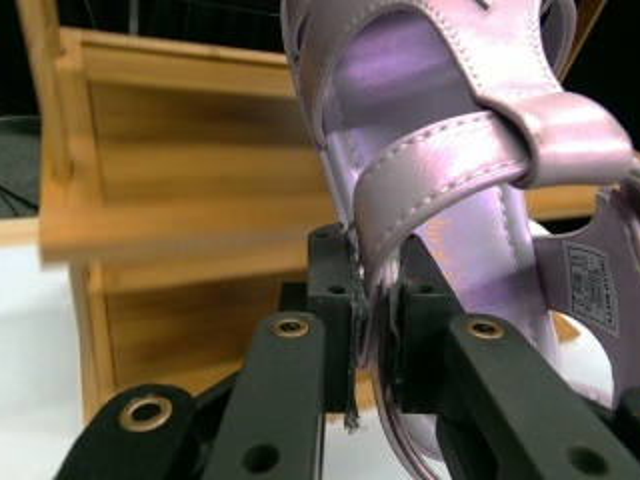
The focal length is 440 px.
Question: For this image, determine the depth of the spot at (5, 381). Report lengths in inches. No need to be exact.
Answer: 11 in.

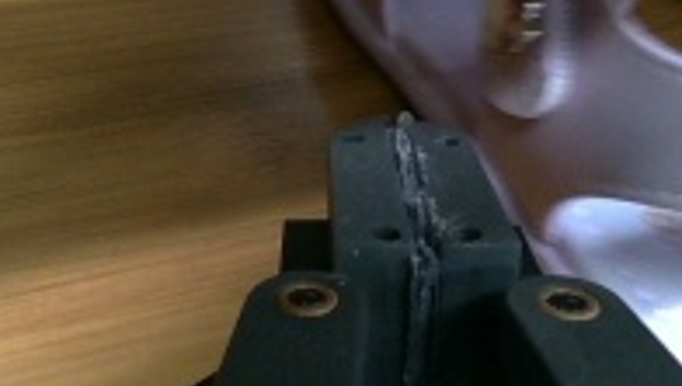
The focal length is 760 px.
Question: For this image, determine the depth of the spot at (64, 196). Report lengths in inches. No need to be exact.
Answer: 5 in.

